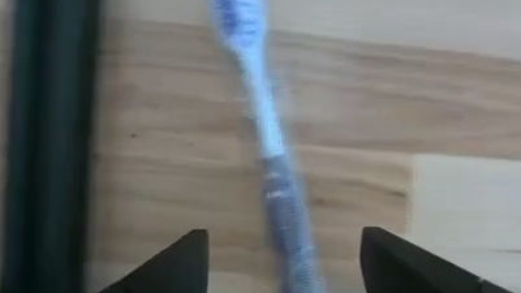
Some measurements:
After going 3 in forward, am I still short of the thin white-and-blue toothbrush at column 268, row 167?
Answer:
no
